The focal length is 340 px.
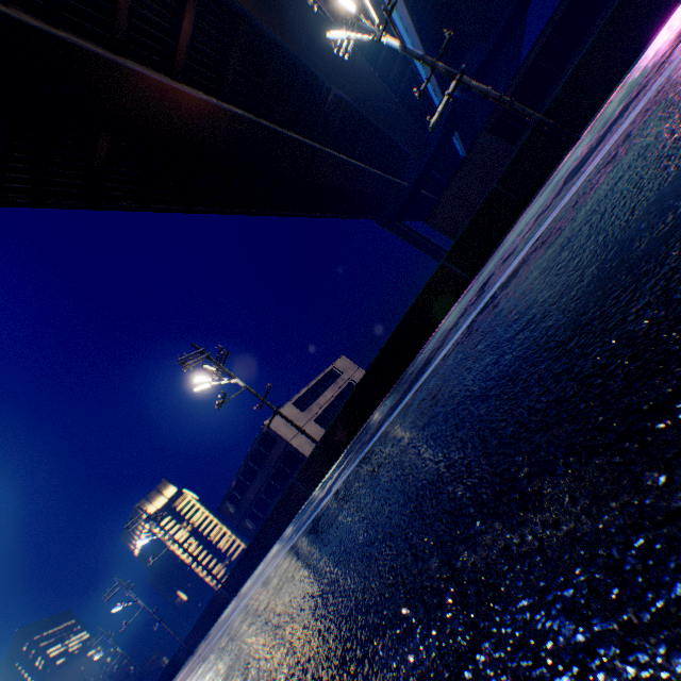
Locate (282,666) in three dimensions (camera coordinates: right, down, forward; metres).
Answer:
(-0.38, 2.13, 2.23)

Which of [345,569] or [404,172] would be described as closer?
[345,569]

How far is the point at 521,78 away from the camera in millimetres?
18219

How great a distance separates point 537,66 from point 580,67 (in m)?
12.0

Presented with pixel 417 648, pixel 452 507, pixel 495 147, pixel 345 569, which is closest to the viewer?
pixel 417 648

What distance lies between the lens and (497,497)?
3.92 ft

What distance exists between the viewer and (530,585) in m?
0.80

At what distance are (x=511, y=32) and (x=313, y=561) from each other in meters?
53.0

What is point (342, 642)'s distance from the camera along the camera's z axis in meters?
1.60

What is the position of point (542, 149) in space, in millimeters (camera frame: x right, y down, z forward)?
(6153, -5828, 10391)

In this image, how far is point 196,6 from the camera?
1238 cm

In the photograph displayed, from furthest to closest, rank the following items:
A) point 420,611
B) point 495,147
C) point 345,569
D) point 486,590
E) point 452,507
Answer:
1. point 495,147
2. point 345,569
3. point 452,507
4. point 420,611
5. point 486,590

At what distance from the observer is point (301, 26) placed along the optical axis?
1522 centimetres

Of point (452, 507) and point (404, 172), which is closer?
point (452, 507)

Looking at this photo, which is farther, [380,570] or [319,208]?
[319,208]

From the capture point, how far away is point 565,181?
5879 mm

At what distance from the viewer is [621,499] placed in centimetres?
73

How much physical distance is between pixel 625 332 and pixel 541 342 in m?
0.68

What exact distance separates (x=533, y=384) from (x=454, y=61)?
51676 mm

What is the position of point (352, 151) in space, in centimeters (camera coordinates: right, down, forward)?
(107, -1658, 2989)

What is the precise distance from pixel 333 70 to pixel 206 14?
25.7 feet

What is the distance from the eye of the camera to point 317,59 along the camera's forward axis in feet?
56.6

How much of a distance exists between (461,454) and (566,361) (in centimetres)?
71
